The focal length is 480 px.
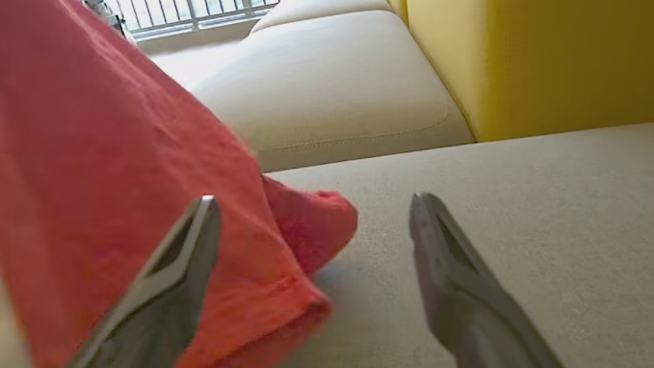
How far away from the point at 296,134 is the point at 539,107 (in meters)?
0.338

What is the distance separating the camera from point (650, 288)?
0.284m

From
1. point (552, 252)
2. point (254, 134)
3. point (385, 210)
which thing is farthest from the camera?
point (254, 134)

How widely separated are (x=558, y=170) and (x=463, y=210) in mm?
109

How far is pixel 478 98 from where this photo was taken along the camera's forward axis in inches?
27.63

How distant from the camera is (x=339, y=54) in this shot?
1.062 m

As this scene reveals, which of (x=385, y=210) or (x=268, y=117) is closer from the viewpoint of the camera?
(x=385, y=210)

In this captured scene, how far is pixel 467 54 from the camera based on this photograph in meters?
0.719

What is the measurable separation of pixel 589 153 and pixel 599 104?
206 mm

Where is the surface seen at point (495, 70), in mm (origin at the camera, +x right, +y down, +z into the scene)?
(227, -153, 645)

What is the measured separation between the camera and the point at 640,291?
284 millimetres

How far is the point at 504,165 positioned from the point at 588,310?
195 mm

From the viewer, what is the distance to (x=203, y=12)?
400.7 centimetres

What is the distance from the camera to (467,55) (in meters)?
0.720

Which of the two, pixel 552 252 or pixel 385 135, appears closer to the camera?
pixel 552 252

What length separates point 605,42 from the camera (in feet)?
1.907

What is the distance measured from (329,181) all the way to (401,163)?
7.8 centimetres

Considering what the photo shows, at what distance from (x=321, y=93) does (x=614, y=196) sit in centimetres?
52.1

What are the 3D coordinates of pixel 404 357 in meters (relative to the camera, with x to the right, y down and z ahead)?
(0.042, 0.096, 0.267)

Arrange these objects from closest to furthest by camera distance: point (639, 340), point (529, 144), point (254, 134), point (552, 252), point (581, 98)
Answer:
point (639, 340), point (552, 252), point (529, 144), point (581, 98), point (254, 134)

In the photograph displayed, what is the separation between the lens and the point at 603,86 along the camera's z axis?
0.604 m

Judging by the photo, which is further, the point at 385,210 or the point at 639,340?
the point at 385,210

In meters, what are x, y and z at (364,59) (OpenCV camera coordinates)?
(0.078, -0.260, 0.985)
